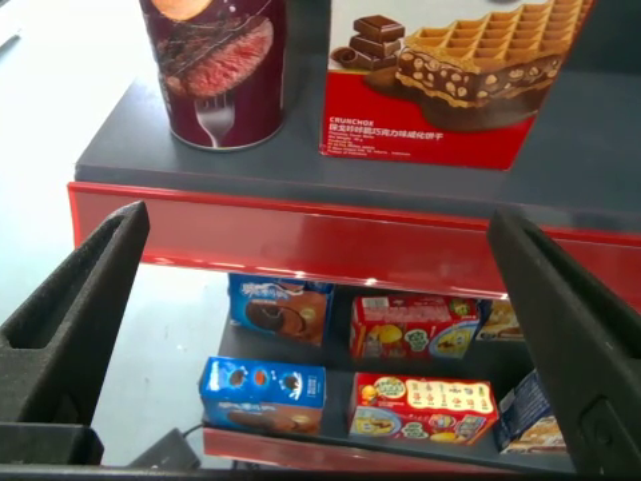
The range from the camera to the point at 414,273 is 225 mm.
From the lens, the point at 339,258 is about 223 mm away.
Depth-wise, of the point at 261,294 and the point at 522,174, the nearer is the point at 522,174.
